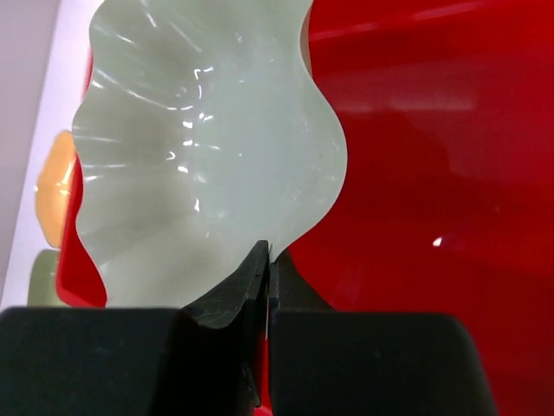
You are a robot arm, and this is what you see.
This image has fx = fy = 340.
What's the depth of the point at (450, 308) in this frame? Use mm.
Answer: Estimated at 203 mm.
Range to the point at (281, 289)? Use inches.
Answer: I'd say 3.5 in.
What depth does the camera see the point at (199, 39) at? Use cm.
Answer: Depth: 20.7 cm.
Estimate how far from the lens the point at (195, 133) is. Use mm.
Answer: The camera is 230 mm from the point at (195, 133).
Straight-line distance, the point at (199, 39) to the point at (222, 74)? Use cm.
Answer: 2.4 cm
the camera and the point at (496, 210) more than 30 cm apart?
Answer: no
